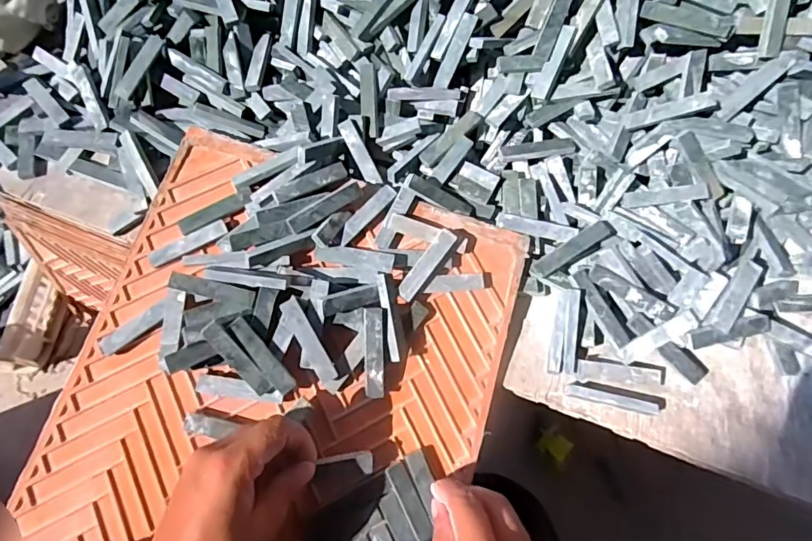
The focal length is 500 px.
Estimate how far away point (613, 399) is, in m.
0.357
